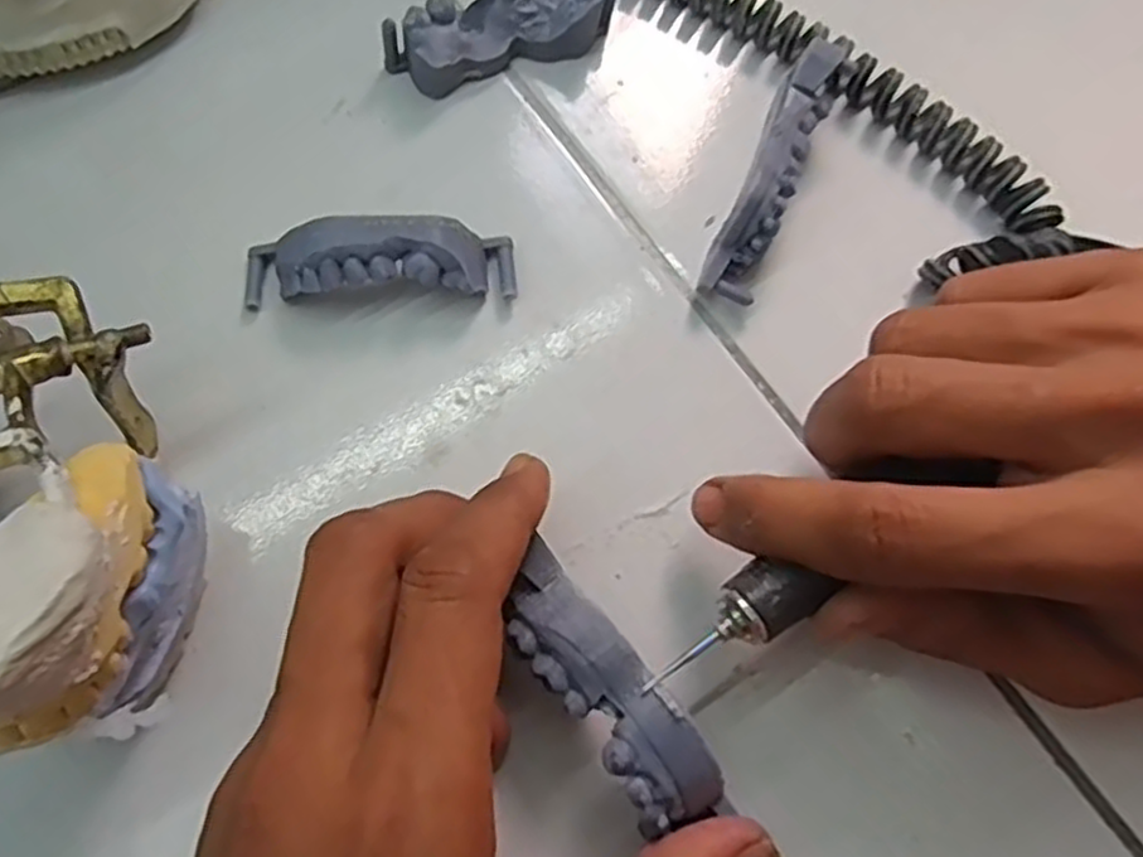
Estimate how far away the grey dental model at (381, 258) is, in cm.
26.1
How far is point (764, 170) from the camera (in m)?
0.26
